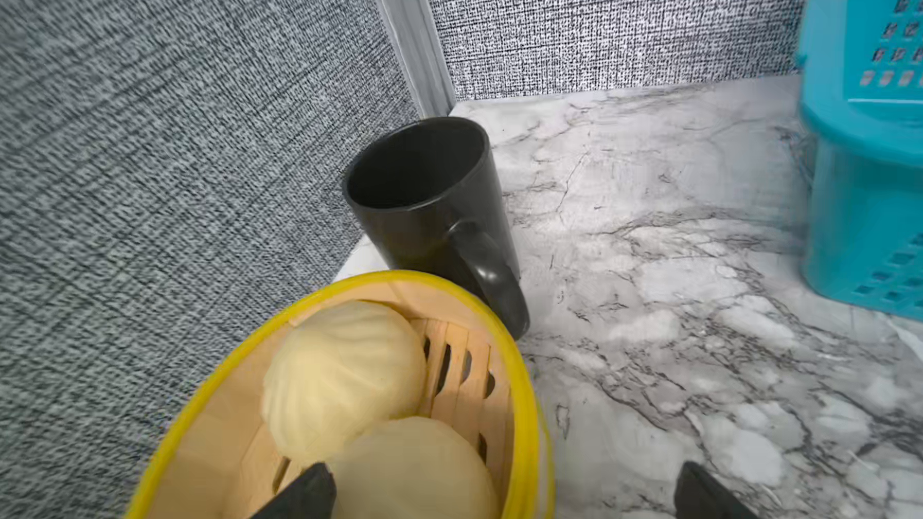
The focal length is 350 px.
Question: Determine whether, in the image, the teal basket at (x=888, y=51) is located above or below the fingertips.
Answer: Above.

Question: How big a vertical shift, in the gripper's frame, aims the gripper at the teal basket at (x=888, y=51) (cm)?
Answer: Up by 11.6cm.

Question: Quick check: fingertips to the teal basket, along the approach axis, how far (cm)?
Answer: Approximately 22.8cm.

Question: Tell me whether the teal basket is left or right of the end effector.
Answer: Right.

